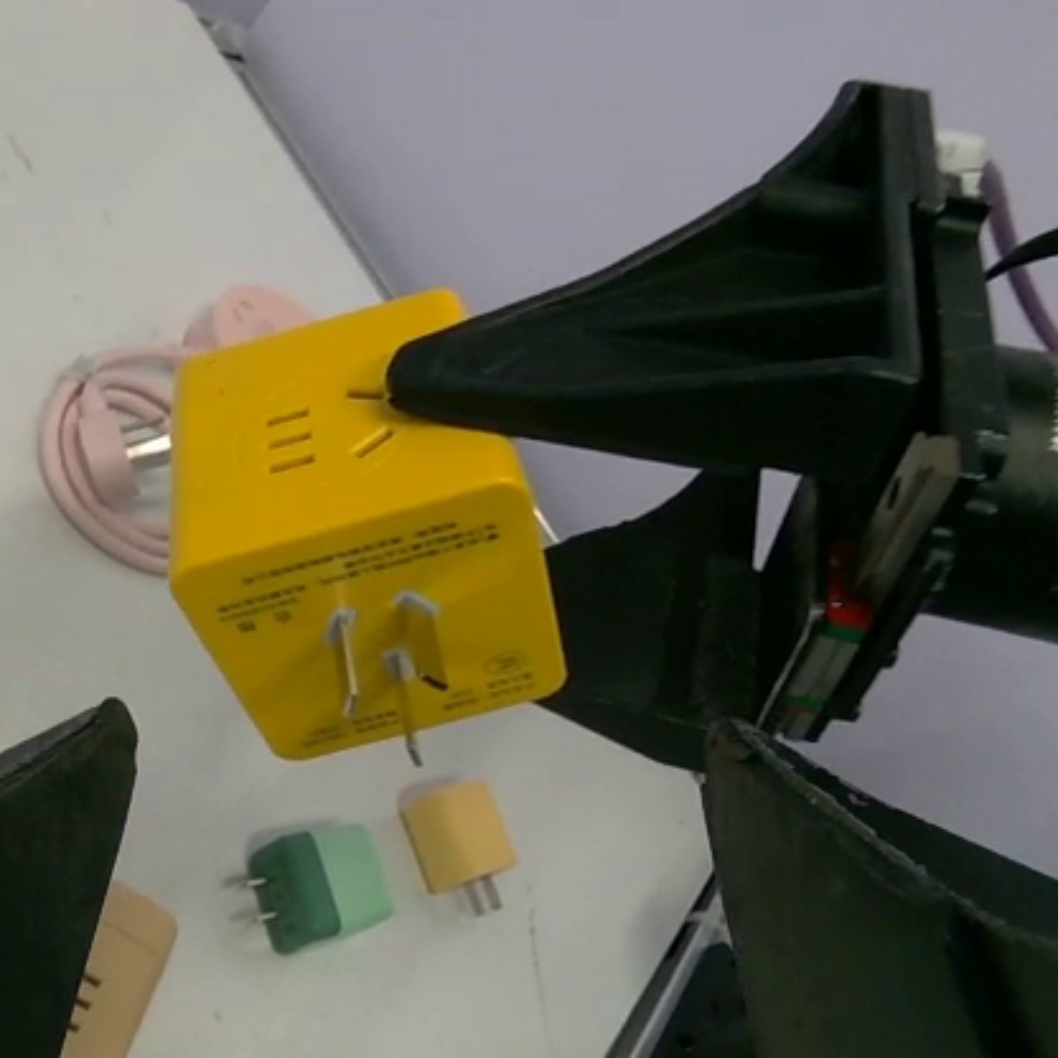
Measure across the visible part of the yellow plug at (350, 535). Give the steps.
Real size ~ 8.2 cm
Opposite edges: (292, 332), (412, 753)
Apparent size = sqrt((412 - 292)**2 + (753 - 332)**2) = 438 px
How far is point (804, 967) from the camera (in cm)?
10.6
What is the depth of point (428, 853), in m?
0.443
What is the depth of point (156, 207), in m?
0.554
